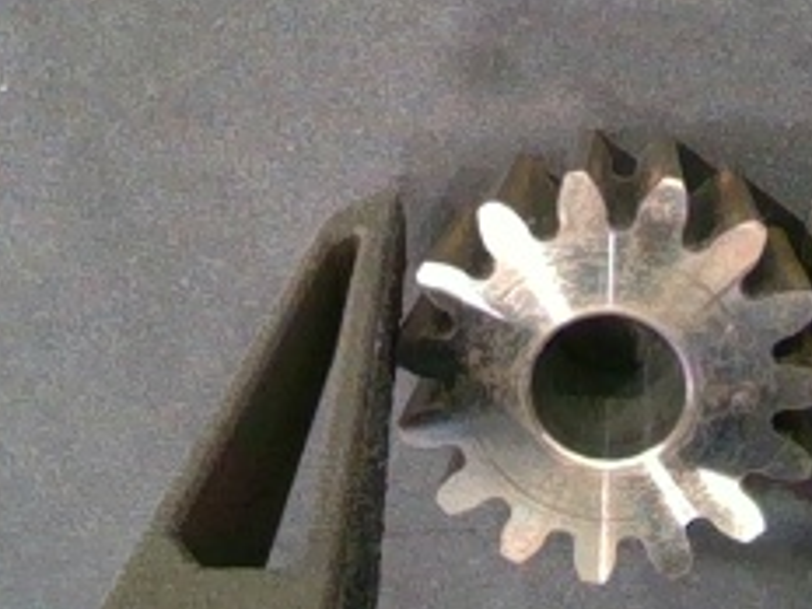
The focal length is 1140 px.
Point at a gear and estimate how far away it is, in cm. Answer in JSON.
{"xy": [621, 292], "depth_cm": 10.9}
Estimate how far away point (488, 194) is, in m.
0.126
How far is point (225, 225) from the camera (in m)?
0.131
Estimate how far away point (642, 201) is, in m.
0.109
